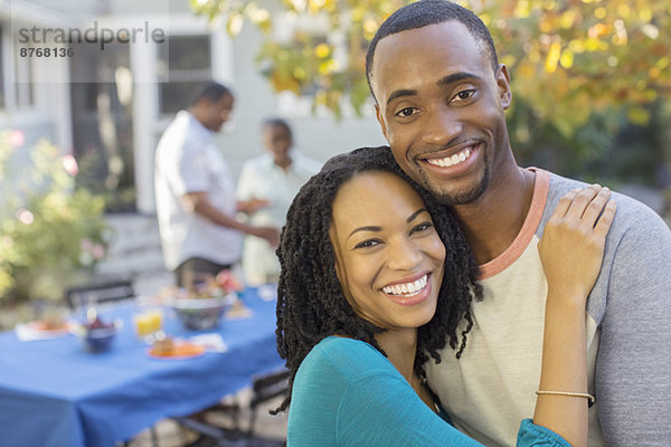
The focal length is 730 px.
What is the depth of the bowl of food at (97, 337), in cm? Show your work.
Edges: (98, 317), (98, 353)
True size ≈ 18.5 cm
Size in pixels = 353 - 317 = 36 px
Distance = focal length · true size / size in pixels = 730 · 18.5 / 36 = 375.1 cm
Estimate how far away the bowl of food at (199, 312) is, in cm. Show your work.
Edges: (171, 306), (235, 300)
True size ≈ 36.6 cm
Size in pixels = √((235 - 171)² + (306 - 300)²) = 64 px
Distance = focal length · true size / size in pixels = 730 · 36.6 / 64 = 417.5 cm
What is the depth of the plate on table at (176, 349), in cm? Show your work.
Edges: (150, 347), (204, 350)
True size ≈ 27.7 cm
Size in pixels = √((204 - 150)² + (350 - 347)²) = 54 px
Distance = focal length · true size / size in pixels = 730 · 27.7 / 54 = 374.5 cm
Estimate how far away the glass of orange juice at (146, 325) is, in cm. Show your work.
Edges: (134, 325), (162, 316)
True size ≈ 16.4 cm
Size in pixels = √((162 - 134)² + (325 - 316)²) = 29 px
Distance = focal length · true size / size in pixels = 730 · 16.4 / 29 = 412.8 cm
